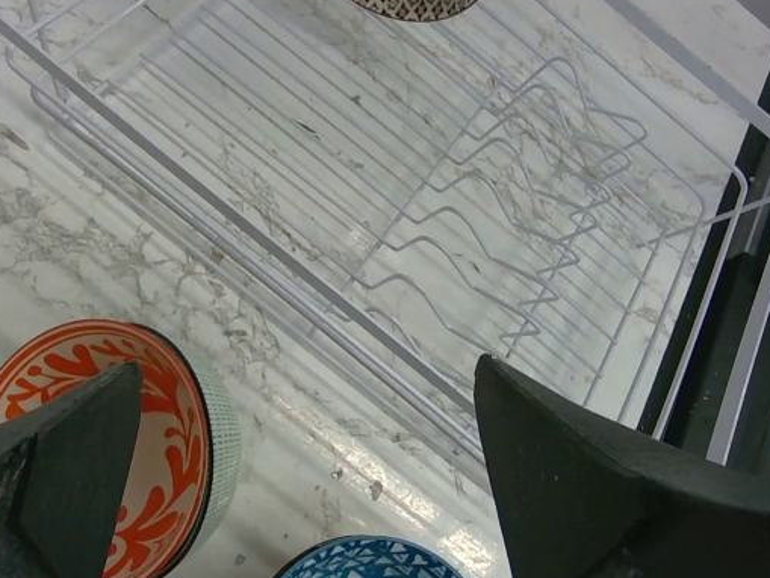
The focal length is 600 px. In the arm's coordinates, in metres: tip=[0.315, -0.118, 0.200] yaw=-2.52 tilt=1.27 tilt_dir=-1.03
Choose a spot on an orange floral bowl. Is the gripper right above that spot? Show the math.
Orange floral bowl: at (180, 484)
Spot straight below the gripper: (221, 461)
Offset right in the picture ≈ -0.022 m
Offset up in the picture ≈ -0.016 m
Picture right, in the arm's axes = (cos(yaw), sin(yaw)) = (cos(-2.52), sin(-2.52)) = (-0.813, -0.582)
Picture up, in the arm's axes = (-sin(yaw), cos(yaw)) = (0.582, -0.813)
Move = offset right · picture right + offset up · picture up = -0.022 · (-0.813, -0.582) + (-0.016) · (0.582, -0.813) = (0.009, 0.026) m
Target = tip + move = (0.315, -0.118) + (0.009, 0.026) = (0.324, -0.092) m
Distance to move = √(0.009² + 0.026²) = 0.028 m
Lined up (within 0.02 m)? 0.028 ≥ 0.02, so no
